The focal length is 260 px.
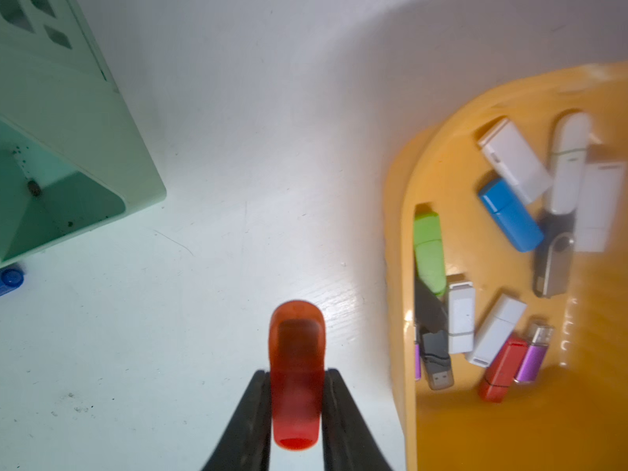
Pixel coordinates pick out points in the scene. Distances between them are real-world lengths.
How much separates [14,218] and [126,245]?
0.058 metres

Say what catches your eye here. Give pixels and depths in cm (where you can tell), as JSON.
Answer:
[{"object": "red usb flash drive", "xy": [296, 358], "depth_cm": 8.3}, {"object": "storage box", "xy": [399, 244]}, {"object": "table", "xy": [211, 204], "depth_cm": 17.4}]

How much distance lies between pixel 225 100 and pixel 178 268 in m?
0.112

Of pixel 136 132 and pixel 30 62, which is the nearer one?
pixel 30 62

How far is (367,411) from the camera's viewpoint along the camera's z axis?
23.6 centimetres

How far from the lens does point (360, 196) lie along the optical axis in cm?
17.8

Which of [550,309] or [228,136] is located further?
[550,309]

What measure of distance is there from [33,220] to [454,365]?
314 mm

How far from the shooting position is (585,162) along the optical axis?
0.173 meters

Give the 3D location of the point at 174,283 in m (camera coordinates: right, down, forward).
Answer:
(-0.103, 0.033, 0.189)

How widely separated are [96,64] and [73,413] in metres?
0.263

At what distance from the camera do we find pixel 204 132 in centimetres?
16.1

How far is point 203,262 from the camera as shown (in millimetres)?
186

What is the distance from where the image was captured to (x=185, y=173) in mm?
167

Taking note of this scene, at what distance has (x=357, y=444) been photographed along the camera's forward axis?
6.3cm

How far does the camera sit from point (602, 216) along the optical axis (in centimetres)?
18.2

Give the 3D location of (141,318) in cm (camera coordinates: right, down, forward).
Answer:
(-13.3, 5.9, 19.6)

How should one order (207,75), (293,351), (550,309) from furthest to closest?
(550,309) > (207,75) > (293,351)
